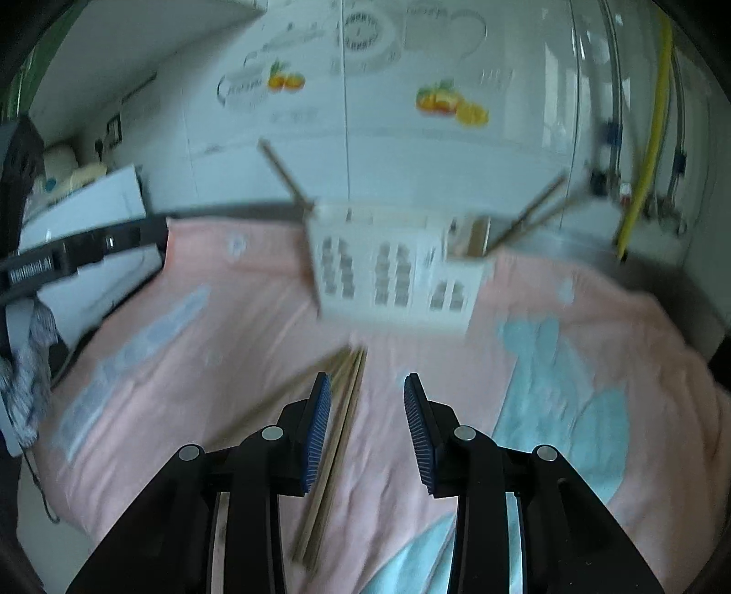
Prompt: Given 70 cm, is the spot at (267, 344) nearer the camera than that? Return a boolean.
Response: true

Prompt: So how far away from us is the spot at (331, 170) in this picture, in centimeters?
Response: 38.8 cm

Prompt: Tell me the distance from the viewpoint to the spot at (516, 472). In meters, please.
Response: 0.062 m

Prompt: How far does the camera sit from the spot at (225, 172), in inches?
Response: 16.7 in

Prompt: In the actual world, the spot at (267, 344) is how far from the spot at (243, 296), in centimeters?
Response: 12.4 cm

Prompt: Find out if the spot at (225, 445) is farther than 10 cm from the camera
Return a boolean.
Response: true

